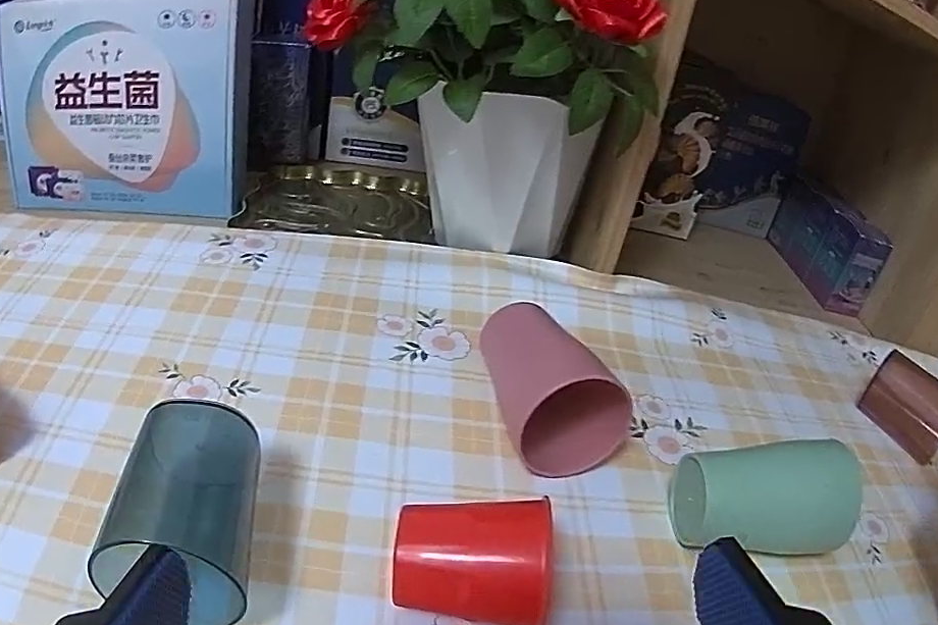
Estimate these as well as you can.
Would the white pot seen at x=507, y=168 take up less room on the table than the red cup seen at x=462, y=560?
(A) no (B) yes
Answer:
(A)
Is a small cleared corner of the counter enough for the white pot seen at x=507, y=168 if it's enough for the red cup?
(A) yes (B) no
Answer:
(B)
